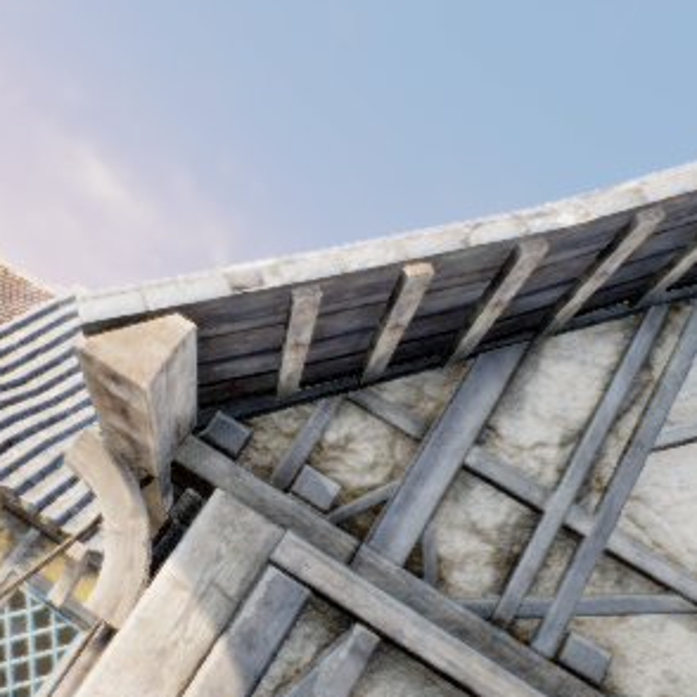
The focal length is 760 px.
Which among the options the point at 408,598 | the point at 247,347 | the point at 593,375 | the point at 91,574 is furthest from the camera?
the point at 91,574

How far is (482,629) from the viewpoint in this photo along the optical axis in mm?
2676

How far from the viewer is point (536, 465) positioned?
3.06 meters

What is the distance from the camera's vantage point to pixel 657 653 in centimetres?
281

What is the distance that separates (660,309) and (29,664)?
5746 millimetres

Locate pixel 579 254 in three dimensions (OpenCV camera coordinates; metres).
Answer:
(0.73, -0.29, 2.74)

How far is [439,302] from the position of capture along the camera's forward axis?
8.76ft

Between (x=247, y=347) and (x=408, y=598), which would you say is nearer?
(x=247, y=347)

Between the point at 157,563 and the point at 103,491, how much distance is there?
0.35 meters

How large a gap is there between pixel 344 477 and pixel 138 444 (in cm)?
82

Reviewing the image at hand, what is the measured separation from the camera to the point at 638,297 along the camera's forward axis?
334 centimetres

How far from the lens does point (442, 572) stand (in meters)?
2.79

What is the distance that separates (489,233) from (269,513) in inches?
47.2

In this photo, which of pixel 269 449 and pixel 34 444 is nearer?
pixel 269 449

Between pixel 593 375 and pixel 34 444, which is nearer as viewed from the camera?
pixel 593 375

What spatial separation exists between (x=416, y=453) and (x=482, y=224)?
97cm

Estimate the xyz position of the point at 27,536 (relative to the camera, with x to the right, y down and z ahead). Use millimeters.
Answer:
(-3034, 1782, 6624)

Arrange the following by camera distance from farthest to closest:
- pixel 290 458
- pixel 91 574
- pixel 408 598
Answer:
pixel 91 574, pixel 290 458, pixel 408 598

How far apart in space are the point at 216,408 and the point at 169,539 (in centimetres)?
53

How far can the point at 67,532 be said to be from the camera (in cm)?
628

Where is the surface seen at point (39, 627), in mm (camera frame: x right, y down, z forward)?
(-2814, 2543, 6324)

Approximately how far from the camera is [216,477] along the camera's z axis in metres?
2.73

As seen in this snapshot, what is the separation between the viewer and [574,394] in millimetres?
3228
